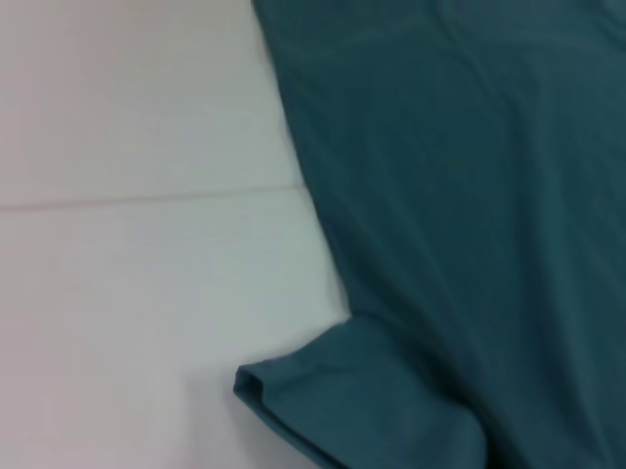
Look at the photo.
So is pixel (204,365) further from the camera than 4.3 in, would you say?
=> yes
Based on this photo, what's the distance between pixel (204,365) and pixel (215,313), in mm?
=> approximately 30 mm
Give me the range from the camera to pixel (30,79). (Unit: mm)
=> approximately 399 mm
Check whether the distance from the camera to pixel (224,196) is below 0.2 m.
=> no
